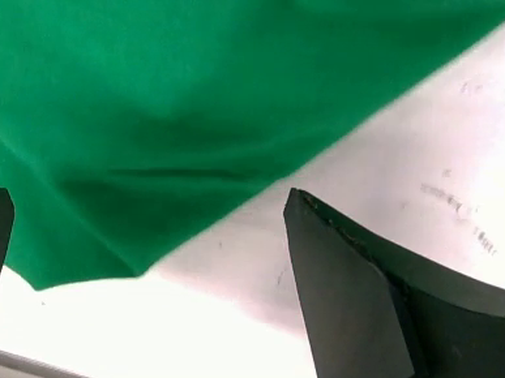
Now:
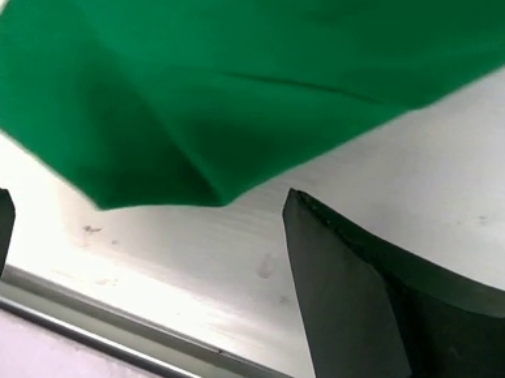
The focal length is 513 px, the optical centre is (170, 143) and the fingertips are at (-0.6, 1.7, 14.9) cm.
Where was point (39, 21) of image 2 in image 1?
out of view
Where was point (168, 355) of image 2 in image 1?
out of view
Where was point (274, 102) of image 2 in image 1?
[162, 189]
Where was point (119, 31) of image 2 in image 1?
[24, 149]
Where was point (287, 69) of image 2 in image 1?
[165, 163]
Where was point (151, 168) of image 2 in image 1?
[73, 251]
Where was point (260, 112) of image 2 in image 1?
[152, 198]
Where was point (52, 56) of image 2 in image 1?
out of view
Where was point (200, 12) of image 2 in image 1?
[84, 128]
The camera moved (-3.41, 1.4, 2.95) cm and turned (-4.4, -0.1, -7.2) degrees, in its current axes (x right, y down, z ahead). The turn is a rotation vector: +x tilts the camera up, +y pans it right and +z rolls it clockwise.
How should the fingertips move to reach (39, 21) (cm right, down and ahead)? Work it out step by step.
Match in image 1: out of view, so can't triangulate
Estimated depth ≈ 17.2 cm
Right of the camera = (x - centre x) × depth / focal length = (39 - 170) × 17.2 / 513 = -4.4 cm
Down from the camera = (y - centre y) × depth / focal length = (21 - 143) × 17.2 / 513 = -4.1 cm
From the fingertips = (right, down, depth) - fingertips = (-4.4, -4.1, 17.2) - (-0.6, 1.7, 14.9) = (-3.8, -5.8, 2.3) cm
Between the fingers? no
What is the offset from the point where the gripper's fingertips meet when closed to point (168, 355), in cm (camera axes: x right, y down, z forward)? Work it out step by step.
Match in image 1: out of view, so can't triangulate
Estimated depth ≈ 24.8 cm
Right of the camera = (x - centre x) × depth / focal length = (168 - 170) × 24.8 / 513 = -0.1 cm
Down from the camera = (y - centre y) × depth / focal length = (355 - 143) × 24.8 / 513 = 10.2 cm
From the fingertips = (right, down, depth) - fingertips = (-0.1, 10.2, 24.8) - (-0.6, 1.7, 14.9) = (0.5, 8.5, 9.9) cm
Between the fingers? no
